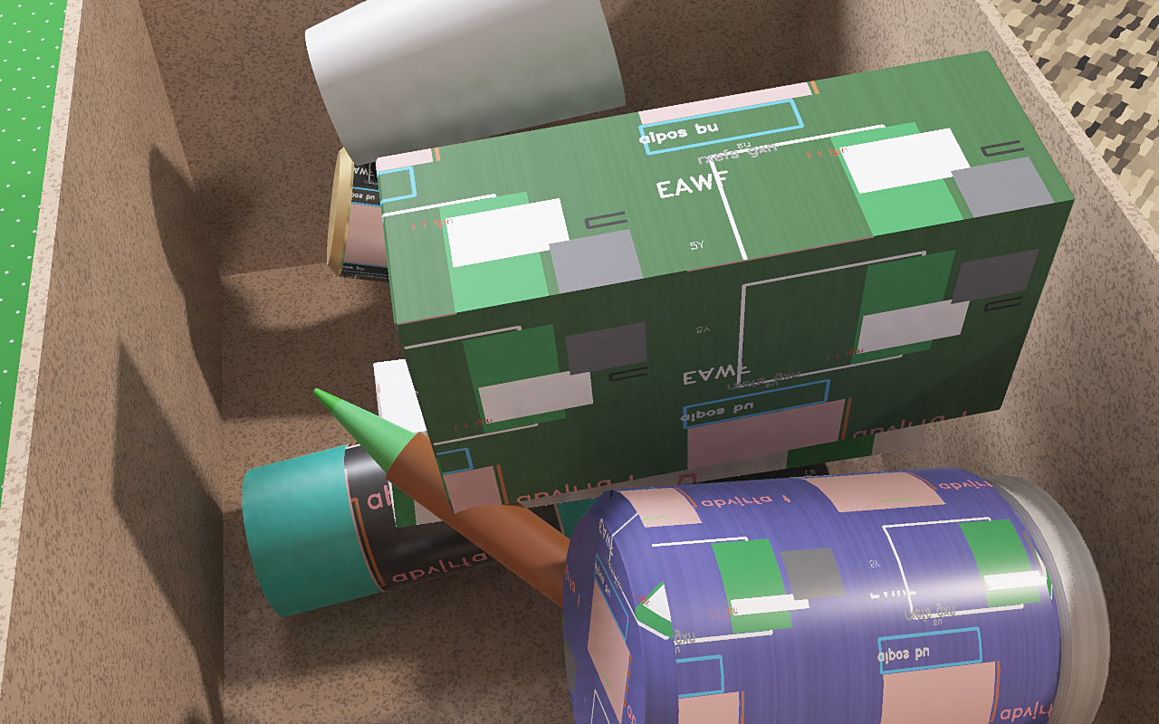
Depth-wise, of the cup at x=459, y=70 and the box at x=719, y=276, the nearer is the box.
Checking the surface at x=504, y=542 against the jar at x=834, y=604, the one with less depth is the jar at x=834, y=604.
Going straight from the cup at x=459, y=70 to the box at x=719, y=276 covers 16 centimeters.
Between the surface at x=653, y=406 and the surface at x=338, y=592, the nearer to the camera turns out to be the surface at x=653, y=406.
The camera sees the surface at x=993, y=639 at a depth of 31 centimeters.
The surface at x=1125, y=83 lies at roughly 179 centimeters from the camera.
